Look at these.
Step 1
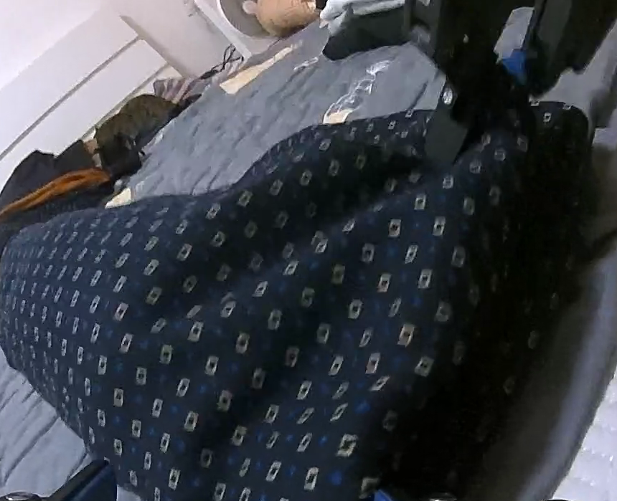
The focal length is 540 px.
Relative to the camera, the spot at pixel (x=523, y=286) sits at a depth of 185 mm.
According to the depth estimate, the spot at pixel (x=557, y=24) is 181 mm from the camera.
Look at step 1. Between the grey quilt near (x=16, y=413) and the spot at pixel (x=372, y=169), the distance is 434 mm.
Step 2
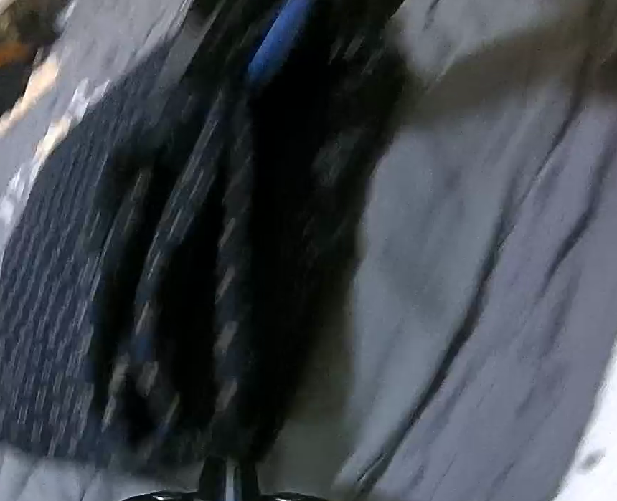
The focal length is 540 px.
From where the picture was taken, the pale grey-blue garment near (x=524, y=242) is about 194 mm away.
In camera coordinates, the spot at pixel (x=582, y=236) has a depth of 187 mm.
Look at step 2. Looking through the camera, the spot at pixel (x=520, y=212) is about 200 mm away.
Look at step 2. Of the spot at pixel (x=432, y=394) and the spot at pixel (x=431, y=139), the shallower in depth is the spot at pixel (x=432, y=394).
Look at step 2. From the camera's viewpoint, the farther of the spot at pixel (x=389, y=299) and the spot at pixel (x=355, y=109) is the spot at pixel (x=355, y=109).
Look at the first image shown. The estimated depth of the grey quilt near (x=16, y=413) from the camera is 446 mm.
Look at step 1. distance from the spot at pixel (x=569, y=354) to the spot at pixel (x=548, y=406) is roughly 23 mm
